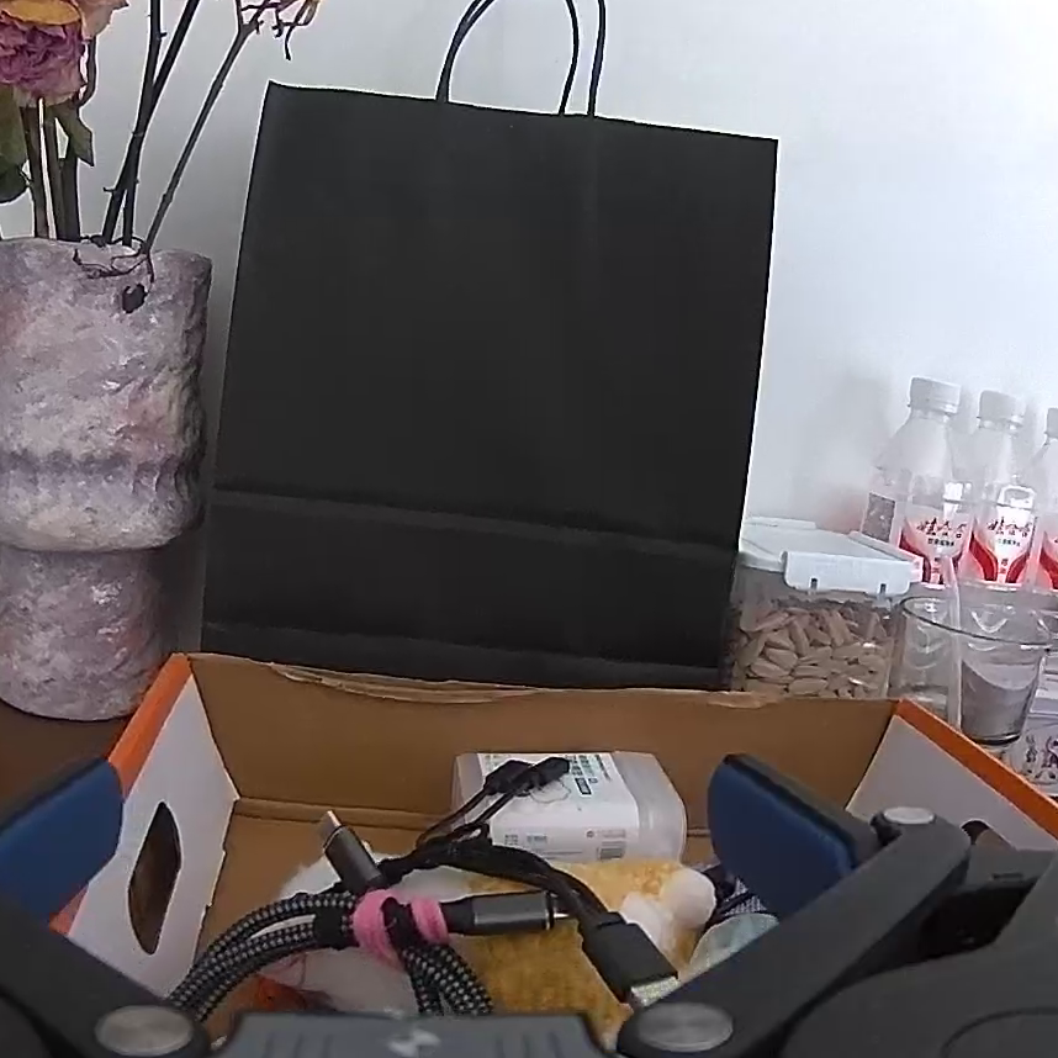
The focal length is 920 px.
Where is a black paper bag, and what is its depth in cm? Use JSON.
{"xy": [496, 340], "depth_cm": 41.7}
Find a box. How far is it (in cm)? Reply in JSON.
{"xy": [188, 830], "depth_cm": 30.1}
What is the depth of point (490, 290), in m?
0.414
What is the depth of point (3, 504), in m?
0.405
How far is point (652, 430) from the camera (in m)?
0.417
